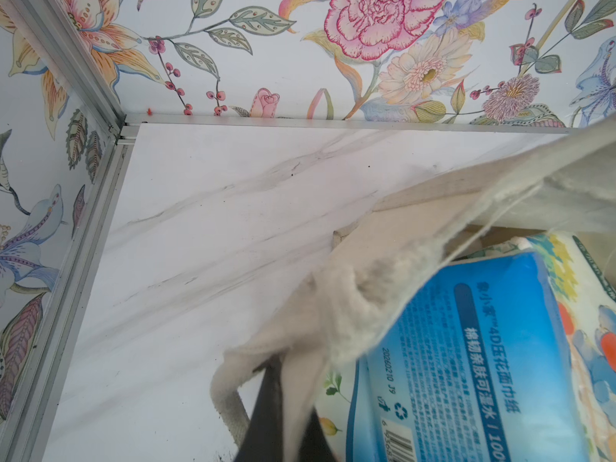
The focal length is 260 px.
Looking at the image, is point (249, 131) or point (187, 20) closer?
point (187, 20)

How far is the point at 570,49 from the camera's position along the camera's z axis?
0.435 metres

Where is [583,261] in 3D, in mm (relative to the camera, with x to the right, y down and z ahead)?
(157, 16, 164)

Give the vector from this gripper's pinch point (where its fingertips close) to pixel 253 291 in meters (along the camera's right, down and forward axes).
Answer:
(-0.063, 0.025, 0.238)

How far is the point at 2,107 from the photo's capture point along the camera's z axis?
265mm

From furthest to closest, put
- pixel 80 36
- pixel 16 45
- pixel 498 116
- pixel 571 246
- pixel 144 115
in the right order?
pixel 498 116
pixel 144 115
pixel 80 36
pixel 16 45
pixel 571 246

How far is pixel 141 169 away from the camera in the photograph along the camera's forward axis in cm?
38.5

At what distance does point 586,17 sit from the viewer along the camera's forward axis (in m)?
0.398

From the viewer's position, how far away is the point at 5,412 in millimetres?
281

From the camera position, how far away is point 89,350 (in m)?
0.281

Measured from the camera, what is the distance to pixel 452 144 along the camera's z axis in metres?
0.484

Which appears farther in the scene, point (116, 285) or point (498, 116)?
point (498, 116)

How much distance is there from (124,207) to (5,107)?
0.522 feet

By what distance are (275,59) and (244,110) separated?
0.105 meters

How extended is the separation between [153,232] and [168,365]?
0.539 ft

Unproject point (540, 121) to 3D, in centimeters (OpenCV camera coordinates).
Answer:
(44.8, -20.1, 54.1)

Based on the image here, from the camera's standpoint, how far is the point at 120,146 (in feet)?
1.375

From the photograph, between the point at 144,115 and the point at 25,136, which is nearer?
the point at 25,136

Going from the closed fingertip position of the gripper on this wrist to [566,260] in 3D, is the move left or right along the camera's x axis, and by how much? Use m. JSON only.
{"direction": "right", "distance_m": 0.151}

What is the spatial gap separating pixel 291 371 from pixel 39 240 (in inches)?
17.06

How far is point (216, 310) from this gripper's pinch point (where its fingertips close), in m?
0.250

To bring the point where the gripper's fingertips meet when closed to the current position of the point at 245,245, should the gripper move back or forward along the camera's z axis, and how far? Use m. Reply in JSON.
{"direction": "forward", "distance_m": 0.260}

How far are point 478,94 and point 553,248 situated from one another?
434 millimetres

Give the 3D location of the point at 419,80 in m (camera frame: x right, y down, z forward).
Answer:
(0.185, -0.239, 0.451)

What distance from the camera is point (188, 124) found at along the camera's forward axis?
434mm

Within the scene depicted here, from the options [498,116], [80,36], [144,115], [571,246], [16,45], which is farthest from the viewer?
[498,116]

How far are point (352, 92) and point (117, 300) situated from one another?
1.535ft
